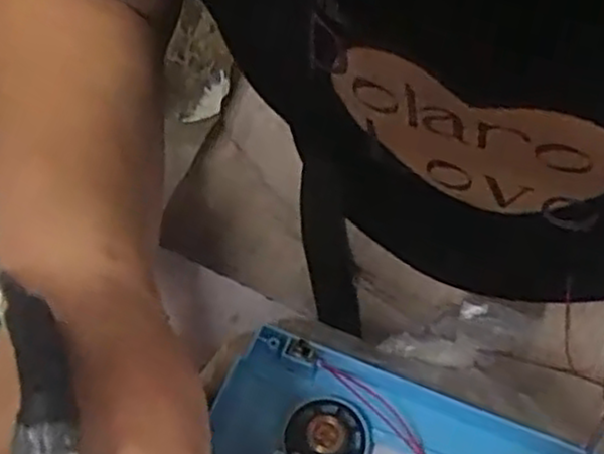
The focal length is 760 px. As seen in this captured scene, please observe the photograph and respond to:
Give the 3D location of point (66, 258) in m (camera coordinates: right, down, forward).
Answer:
(-0.064, 0.008, 0.208)

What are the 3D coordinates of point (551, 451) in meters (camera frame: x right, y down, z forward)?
(0.088, 0.079, 0.273)

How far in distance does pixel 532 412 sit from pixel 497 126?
0.108 meters

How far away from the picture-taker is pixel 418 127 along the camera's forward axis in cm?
26.4

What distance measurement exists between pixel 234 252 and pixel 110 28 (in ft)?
0.541

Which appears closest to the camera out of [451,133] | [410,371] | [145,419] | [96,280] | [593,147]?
[145,419]

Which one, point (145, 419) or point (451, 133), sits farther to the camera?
point (451, 133)

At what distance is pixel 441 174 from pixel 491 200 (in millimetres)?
21

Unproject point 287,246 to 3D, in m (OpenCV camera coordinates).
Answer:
(-0.008, 0.011, 0.431)

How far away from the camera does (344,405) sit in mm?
279

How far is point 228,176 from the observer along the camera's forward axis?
18.81 inches

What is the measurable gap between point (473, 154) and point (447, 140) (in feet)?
0.034

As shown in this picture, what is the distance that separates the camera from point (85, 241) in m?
0.214

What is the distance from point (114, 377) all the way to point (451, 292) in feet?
0.819

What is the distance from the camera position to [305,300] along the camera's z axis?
0.427 meters

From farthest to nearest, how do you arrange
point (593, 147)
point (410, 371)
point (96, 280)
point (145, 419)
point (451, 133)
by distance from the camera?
1. point (410, 371)
2. point (451, 133)
3. point (593, 147)
4. point (96, 280)
5. point (145, 419)

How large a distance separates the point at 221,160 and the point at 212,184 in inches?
0.77

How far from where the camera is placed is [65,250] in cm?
21.1

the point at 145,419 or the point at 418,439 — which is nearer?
the point at 145,419

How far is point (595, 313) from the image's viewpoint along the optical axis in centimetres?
38.2

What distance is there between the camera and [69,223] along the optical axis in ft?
0.722

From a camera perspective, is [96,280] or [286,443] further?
[286,443]

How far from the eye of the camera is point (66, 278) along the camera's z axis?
0.201 metres
